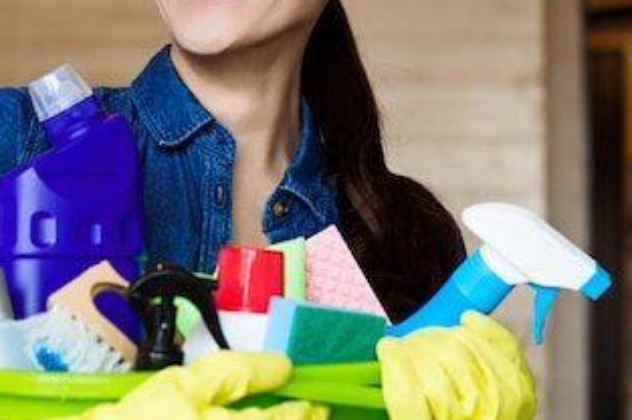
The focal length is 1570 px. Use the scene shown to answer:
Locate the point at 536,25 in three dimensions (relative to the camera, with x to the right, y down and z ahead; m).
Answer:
(0.34, -0.29, 2.42)

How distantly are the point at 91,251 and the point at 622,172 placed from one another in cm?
370

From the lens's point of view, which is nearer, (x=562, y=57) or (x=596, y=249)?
(x=562, y=57)

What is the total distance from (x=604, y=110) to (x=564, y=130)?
4.80 feet

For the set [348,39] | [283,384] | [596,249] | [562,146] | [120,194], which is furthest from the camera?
[596,249]

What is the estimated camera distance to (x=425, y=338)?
730 millimetres

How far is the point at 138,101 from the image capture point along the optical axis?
102 cm

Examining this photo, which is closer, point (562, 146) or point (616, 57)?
point (562, 146)

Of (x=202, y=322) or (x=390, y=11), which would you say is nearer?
(x=202, y=322)

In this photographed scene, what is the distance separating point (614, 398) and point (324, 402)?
12.4ft

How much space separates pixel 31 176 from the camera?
0.78m

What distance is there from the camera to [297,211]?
107 cm

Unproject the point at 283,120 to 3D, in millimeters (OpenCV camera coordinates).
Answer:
(-22, -62, 1079)

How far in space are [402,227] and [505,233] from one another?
34 centimetres

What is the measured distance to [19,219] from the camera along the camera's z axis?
0.79 metres

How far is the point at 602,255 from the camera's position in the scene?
4301 millimetres

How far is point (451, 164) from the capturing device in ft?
8.03

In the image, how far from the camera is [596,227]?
4306mm

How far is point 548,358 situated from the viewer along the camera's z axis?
2512mm

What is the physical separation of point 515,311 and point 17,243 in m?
1.74

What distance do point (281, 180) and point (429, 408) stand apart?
389 mm

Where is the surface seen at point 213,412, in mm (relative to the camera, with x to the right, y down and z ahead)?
(-42, 83, 644)

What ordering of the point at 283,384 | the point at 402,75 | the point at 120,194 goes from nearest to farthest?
the point at 283,384 → the point at 120,194 → the point at 402,75
